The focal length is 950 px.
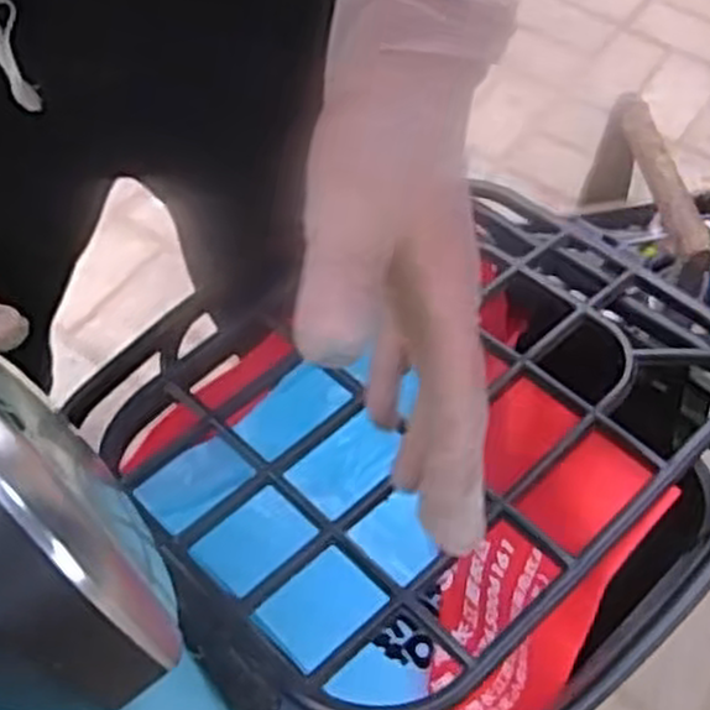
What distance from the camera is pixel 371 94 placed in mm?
317

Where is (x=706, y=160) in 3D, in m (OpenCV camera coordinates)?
(0.517, -0.286, 1.387)

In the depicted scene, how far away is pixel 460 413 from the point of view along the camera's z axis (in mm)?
310

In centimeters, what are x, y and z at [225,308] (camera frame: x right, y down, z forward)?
(-8.1, -2.9, 60.8)

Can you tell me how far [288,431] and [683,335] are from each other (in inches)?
9.79

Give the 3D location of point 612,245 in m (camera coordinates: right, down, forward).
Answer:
(0.145, -0.062, 0.533)

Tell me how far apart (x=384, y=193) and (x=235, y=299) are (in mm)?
321

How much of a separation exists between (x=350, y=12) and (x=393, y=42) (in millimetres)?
24

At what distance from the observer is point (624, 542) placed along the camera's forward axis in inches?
17.10

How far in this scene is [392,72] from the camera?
31.7 centimetres

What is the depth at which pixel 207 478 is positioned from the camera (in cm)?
58.1

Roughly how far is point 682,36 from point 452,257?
1433mm

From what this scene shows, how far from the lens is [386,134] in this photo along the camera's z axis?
309 millimetres

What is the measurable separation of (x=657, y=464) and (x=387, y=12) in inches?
9.54

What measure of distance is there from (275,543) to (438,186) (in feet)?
1.042

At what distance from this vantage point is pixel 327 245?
0.959 feet

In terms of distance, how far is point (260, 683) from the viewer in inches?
15.65

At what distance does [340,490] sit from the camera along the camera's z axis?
23.80 inches
